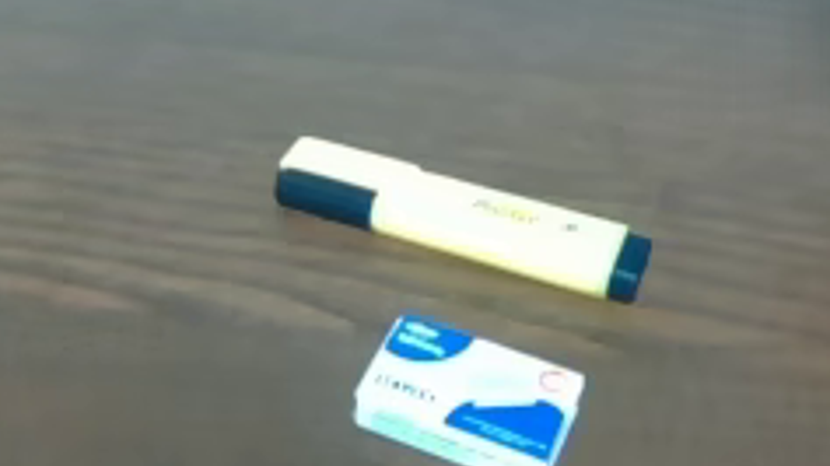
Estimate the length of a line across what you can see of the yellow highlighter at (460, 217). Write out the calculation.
True span ≈ 11.4 cm
Edge pixels: (282, 166), (643, 270)
Span in pixels = √((643 - 282)² + (270 - 166)²) = 376 px
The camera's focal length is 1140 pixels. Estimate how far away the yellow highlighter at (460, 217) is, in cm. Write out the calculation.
Distance from the camera = focal length · true span / span in pixels = 1140 · 11.4 / 376 = 34.6 cm
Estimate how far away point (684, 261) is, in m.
0.35
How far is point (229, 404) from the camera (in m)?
0.30
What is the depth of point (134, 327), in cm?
32.1
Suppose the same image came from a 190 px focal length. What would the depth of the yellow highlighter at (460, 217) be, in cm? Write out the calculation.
Distance from the camera = focal length · true span / span in pixels = 190 · 11.4 / 376 = 5.8 cm
